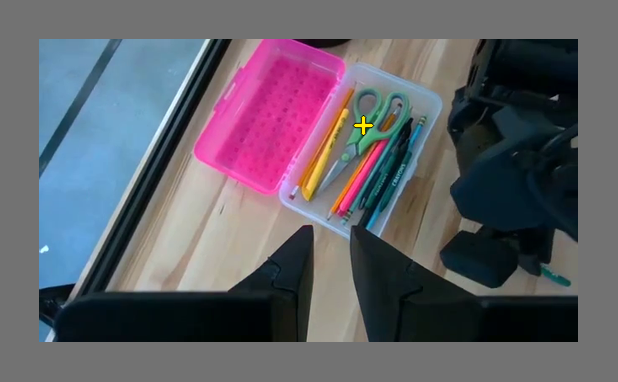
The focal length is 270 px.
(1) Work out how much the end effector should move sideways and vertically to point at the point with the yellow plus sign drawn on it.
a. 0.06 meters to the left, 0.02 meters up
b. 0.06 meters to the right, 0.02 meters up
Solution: b. 0.06 meters to the right, 0.02 meters up
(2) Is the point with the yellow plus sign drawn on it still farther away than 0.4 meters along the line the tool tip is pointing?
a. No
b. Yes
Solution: a. No
